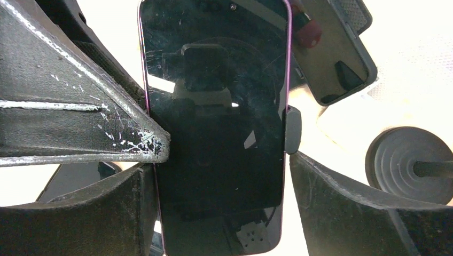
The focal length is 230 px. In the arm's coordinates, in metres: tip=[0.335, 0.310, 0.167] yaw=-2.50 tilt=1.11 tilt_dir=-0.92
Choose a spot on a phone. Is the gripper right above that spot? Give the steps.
Phone: at (337, 66)
Spot straight below the gripper: (228, 155)
Error right in the picture ≈ 0.109 m
Error up in the picture ≈ 0.098 m
Picture right, in the arm's axes = (cos(yaw), sin(yaw)) = (cos(-2.50), sin(-2.50)) = (-0.801, -0.598)
Picture up, in the arm's axes = (-sin(yaw), cos(yaw)) = (0.598, -0.801)
Move = error right * picture right + error up * picture up = 0.109 * (-0.801, -0.598) + 0.098 * (0.598, -0.801) = (-0.029, -0.144) m
Goal = tip + move = (0.335, 0.310) + (-0.029, -0.144) = (0.306, 0.166) m
Distance to move = sqrt((-0.029)^2 + (-0.144)^2) = 0.147 m
Lined up (within 0.02 m)? 0.147 >= 0.02, so no
